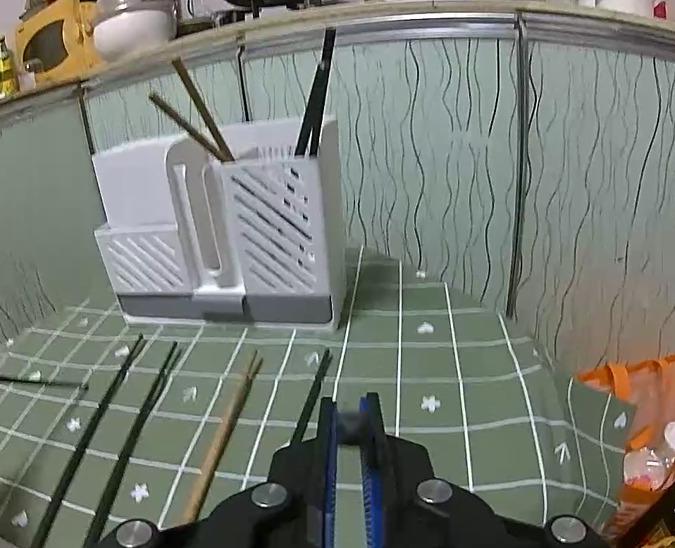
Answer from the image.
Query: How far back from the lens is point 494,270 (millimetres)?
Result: 674 mm
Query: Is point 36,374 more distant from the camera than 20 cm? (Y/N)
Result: Y
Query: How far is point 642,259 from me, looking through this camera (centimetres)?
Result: 55.0 cm
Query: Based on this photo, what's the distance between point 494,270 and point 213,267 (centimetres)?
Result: 46.7 cm
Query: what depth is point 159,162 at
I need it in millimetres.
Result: 361 mm
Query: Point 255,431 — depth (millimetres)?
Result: 293 mm
